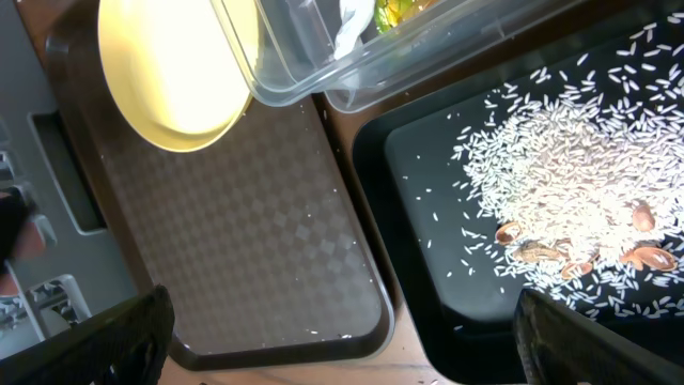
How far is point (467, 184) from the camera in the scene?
0.767ft

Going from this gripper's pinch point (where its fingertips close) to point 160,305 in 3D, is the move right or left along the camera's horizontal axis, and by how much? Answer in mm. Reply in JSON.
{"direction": "left", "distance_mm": 46}

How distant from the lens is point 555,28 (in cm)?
19.4

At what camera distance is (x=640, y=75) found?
18.3 centimetres

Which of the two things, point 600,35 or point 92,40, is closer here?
point 600,35

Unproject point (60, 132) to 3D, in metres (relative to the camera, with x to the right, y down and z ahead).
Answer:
(-0.329, -0.071, 0.406)

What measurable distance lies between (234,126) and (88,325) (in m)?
0.249

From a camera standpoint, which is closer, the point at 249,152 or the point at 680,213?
the point at 680,213

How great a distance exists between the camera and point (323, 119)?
10.54 inches

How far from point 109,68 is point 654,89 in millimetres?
420

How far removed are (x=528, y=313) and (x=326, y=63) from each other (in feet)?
0.704

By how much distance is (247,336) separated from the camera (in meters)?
0.359

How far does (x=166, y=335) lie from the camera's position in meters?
0.094

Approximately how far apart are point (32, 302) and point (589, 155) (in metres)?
0.489

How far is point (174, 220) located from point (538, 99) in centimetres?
34.1

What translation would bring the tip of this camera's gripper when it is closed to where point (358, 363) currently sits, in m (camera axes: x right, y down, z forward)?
(0.018, 0.116, 0.211)

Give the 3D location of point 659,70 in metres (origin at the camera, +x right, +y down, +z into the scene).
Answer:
(0.167, -0.063, 0.179)

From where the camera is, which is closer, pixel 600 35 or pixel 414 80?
pixel 600 35

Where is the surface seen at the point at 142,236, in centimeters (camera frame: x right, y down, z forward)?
(-22.2, 5.1, 39.1)

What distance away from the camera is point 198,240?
0.355m

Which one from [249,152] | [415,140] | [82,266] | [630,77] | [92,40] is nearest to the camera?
[630,77]

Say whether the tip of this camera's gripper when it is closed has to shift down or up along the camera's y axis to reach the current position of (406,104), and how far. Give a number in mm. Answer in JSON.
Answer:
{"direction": "up", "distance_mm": 92}

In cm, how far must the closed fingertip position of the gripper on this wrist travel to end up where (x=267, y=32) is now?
16.1

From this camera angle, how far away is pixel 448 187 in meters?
0.240

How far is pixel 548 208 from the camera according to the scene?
0.704 ft

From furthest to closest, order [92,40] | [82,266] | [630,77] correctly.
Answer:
1. [82,266]
2. [92,40]
3. [630,77]

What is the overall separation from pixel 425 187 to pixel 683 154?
0.138 metres
